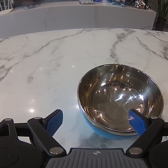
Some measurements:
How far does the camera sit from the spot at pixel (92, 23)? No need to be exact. 138 centimetres.
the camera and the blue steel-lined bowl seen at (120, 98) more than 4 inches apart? Yes.
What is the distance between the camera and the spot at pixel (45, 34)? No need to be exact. 48 centimetres.
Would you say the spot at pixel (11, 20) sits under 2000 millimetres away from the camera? Yes.
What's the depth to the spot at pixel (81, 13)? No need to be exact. 128 centimetres.
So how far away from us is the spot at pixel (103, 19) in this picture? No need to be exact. 136 centimetres.
